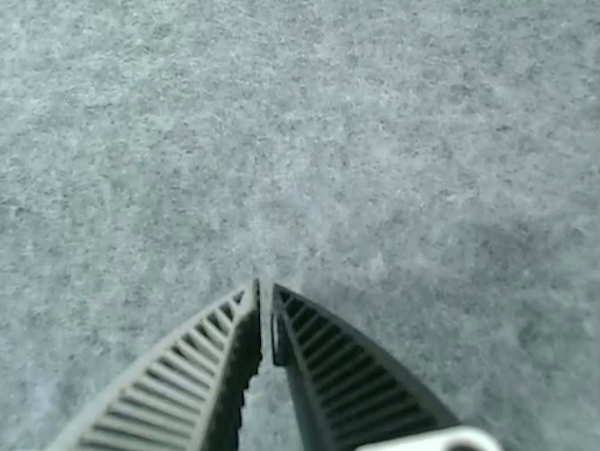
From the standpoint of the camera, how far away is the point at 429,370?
0.495 ft

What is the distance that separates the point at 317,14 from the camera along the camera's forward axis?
0.21 metres

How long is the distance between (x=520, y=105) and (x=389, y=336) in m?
0.10

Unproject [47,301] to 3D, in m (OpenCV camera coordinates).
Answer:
(-0.078, 0.023, 0.165)

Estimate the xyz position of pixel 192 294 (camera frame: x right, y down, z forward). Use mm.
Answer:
(-33, 21, 164)

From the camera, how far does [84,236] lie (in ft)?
0.57

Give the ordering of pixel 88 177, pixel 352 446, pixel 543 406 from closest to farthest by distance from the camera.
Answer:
1. pixel 352 446
2. pixel 543 406
3. pixel 88 177

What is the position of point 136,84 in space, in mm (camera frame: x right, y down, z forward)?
(-62, -54, 201)

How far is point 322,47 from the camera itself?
0.21 m

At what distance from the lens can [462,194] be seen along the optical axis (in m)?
0.17

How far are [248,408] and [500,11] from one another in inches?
7.08

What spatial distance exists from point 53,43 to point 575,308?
213 mm

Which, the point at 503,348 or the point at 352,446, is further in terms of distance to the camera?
the point at 503,348

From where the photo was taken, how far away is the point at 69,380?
15.5cm

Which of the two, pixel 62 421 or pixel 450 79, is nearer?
pixel 62 421

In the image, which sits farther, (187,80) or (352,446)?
(187,80)

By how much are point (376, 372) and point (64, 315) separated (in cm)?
11.0

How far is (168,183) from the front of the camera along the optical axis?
7.15 inches

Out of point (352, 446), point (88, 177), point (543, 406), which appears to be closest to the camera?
point (352, 446)

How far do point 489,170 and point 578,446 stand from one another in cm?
8.8

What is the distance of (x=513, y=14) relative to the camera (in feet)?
0.69

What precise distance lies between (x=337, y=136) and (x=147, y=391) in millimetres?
120

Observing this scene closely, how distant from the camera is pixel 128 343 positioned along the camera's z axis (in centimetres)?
15.9
